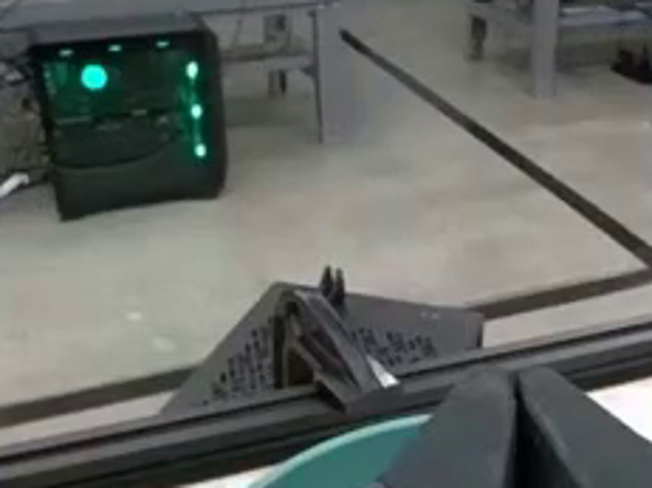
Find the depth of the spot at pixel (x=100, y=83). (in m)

approx. 1.71 m

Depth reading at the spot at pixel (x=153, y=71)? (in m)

approx. 1.73 m

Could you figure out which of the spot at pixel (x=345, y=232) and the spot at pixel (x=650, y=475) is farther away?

the spot at pixel (x=345, y=232)

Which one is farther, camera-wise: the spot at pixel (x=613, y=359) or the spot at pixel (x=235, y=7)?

the spot at pixel (x=235, y=7)

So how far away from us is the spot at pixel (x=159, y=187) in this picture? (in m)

approx. 1.80 m

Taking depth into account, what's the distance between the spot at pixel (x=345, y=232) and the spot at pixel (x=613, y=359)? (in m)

approx. 1.39 m

